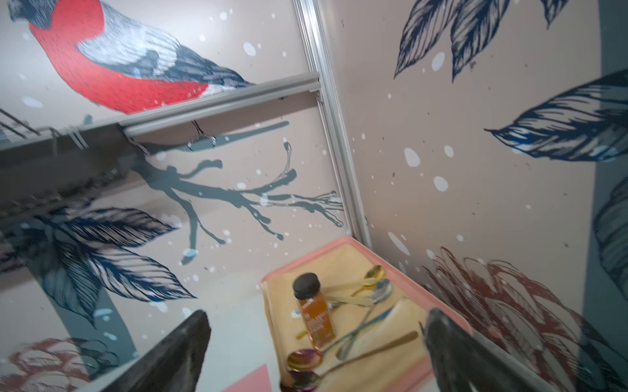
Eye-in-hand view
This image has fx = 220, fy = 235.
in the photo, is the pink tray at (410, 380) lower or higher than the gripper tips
lower
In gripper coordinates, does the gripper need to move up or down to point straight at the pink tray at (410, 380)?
down
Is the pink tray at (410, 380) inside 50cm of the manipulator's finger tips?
yes
